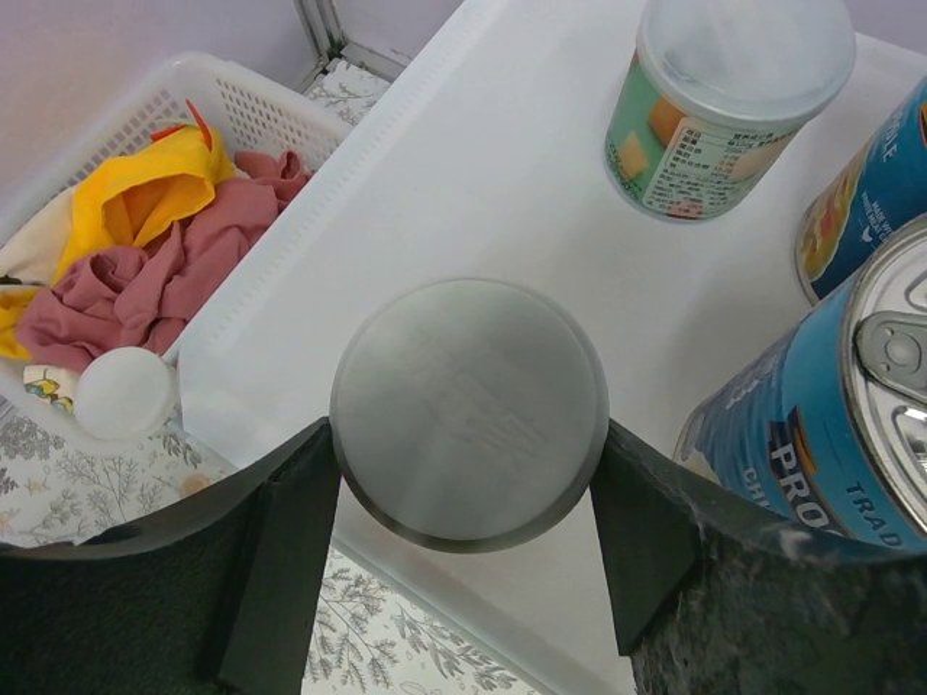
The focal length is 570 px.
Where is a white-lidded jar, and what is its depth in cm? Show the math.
Location: (729, 76)
Edges: (616, 110), (820, 110)
Size in pixels = 820 - 616 = 204 px
Physical size ≈ 6.8 cm
Depth = focal length * physical size / size in pixels = 570 * 6.8 / 204 = 19.0 cm
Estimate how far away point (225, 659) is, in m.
0.077
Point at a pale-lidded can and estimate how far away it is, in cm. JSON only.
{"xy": [816, 433], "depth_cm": 10.8}
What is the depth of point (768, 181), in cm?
23.9
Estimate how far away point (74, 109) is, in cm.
51.5
